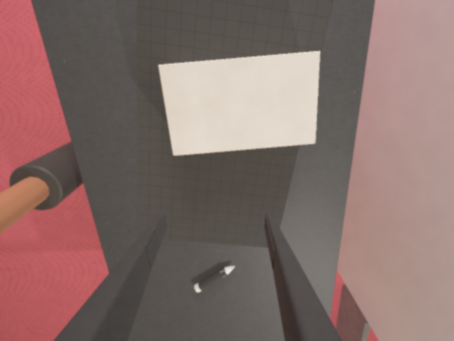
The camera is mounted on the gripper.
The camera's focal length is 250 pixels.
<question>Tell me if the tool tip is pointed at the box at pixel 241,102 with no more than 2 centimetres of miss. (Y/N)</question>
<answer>N</answer>
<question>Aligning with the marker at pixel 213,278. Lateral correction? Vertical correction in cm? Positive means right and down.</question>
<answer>-2.8, +34.3</answer>
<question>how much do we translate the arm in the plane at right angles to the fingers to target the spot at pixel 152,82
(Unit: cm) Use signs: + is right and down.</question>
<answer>-11.8, -5.6</answer>
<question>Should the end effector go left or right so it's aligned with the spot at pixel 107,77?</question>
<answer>left</answer>
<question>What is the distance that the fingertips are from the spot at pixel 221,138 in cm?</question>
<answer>22.9</answer>
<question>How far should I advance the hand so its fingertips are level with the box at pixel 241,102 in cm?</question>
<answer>23.1</answer>
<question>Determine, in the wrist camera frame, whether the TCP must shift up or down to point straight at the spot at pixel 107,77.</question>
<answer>up</answer>
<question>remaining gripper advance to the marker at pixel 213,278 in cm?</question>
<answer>28.6</answer>
